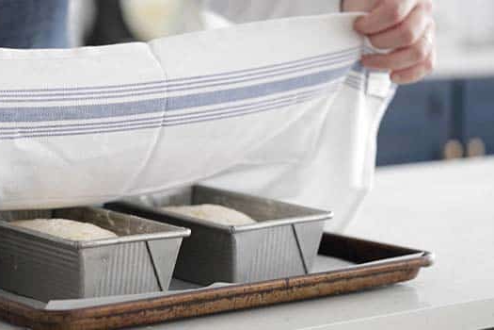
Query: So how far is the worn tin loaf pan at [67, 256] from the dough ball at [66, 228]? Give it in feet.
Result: about 0.3 feet
